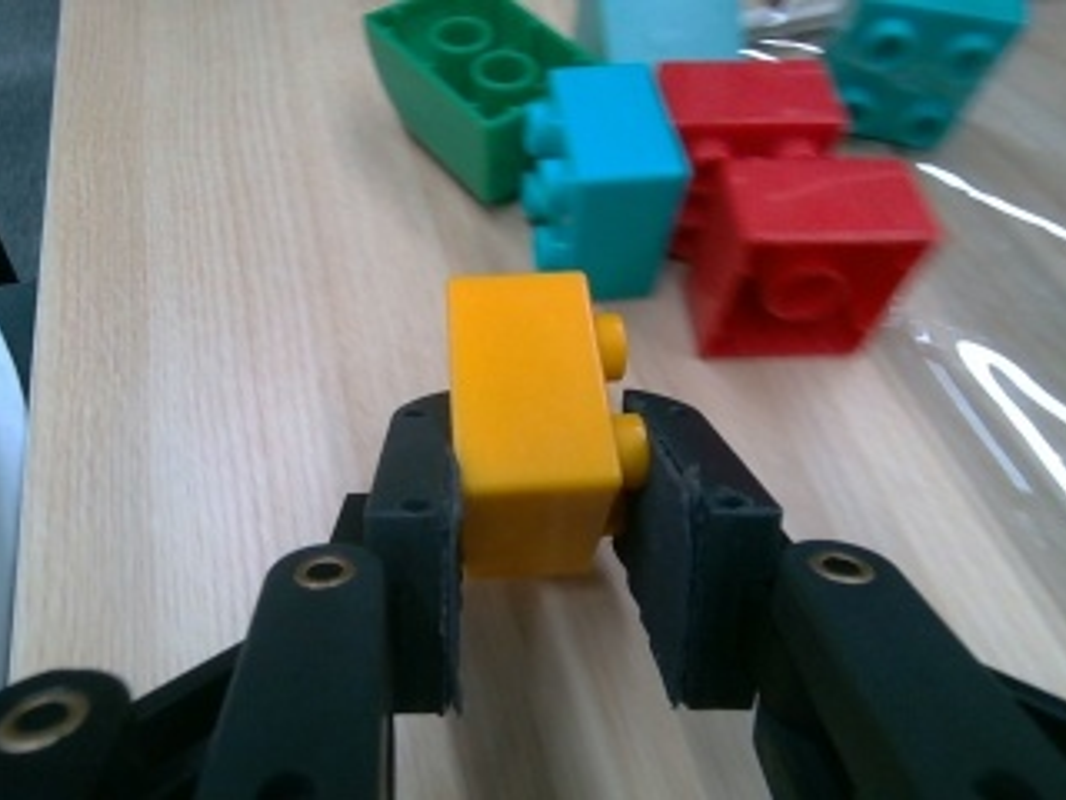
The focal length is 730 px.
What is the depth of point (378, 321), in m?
0.144
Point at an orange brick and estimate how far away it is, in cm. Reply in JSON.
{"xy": [531, 415], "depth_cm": 8.5}
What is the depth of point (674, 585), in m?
0.076
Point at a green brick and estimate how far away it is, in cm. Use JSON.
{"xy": [471, 85], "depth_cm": 15.3}
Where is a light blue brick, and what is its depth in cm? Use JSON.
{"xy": [601, 165], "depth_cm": 12.1}
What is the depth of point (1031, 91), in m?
0.179
